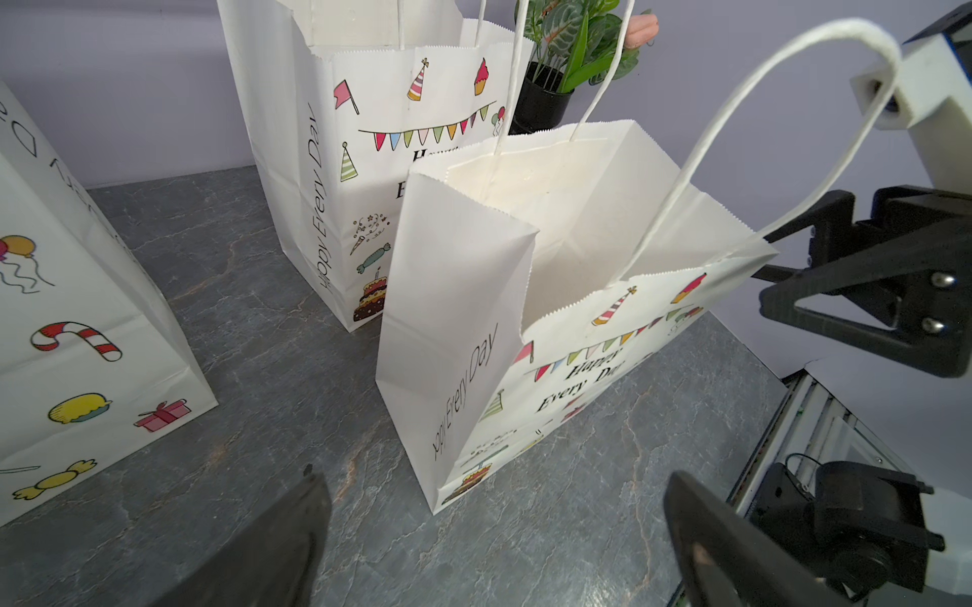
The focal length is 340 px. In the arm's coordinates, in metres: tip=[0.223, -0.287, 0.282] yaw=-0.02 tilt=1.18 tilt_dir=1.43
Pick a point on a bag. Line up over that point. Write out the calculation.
Bag: at (349, 110)
Going straight down, the gripper lands at: (403, 565)
Offset right in the picture ~ -0.091 m
Offset up in the picture ~ 0.216 m
Picture right, in the arm's axes = (cos(yaw), sin(yaw)) = (cos(-0.02), sin(-0.02)) = (1.000, -0.020)
Picture up, in the arm's axes = (-sin(yaw), cos(yaw)) = (0.020, 1.000)
Move = offset right * picture right + offset up * picture up = -0.091 * (1.000, -0.020) + 0.216 * (0.020, 1.000) = (-0.087, 0.218) m
Target = tip + move = (0.223, -0.287) + (-0.087, 0.218) = (0.136, -0.069) m
Distance to move = sqrt((-0.087)**2 + 0.218**2) = 0.235 m
Already lined up (within 0.02 m)? 0.235 >= 0.02, so no
